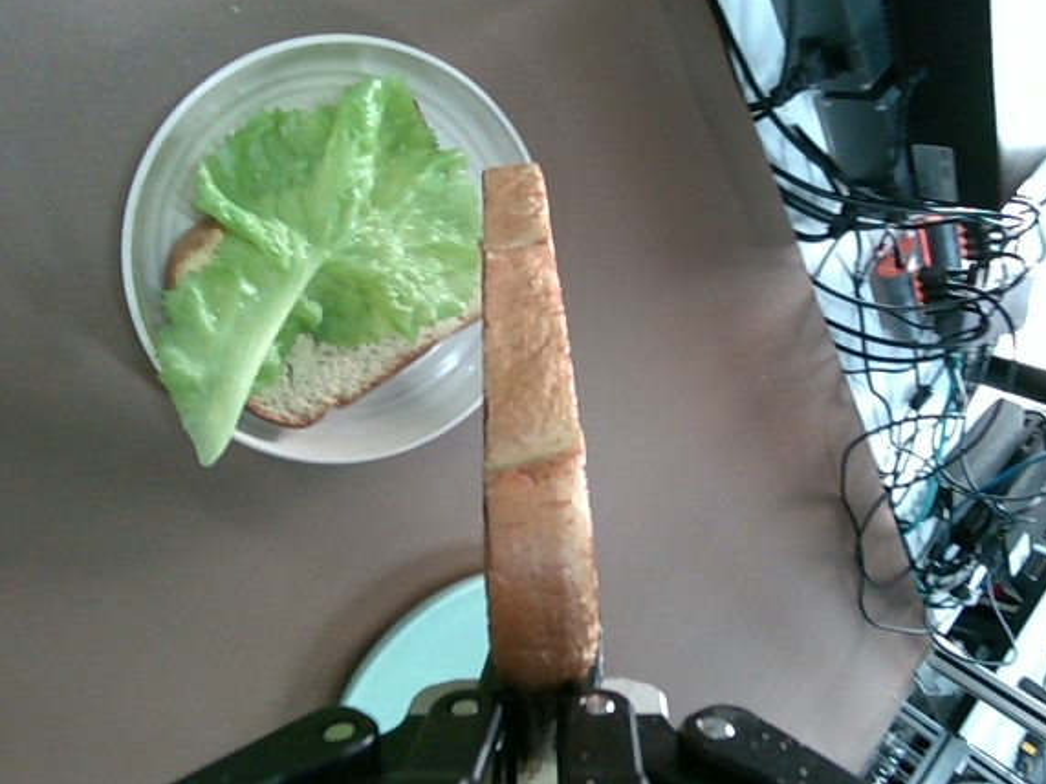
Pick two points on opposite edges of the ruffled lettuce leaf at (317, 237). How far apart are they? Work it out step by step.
Actual size ≈ 14.6 cm
Edge pixels: (158, 335), (458, 152)
Size in the image = √((458 - 158)² + (335 - 152)²) = 351 px
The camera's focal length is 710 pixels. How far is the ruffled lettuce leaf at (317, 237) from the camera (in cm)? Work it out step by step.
Depth = focal length · actual size / size in the image = 710 · 14.6 / 351 = 29.5 cm
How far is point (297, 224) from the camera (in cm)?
29.1
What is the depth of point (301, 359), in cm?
32.2
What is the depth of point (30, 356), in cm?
28.3
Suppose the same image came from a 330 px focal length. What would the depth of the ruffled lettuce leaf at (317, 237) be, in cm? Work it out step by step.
Depth = focal length · actual size / size in the image = 330 · 14.6 / 351 = 13.7 cm
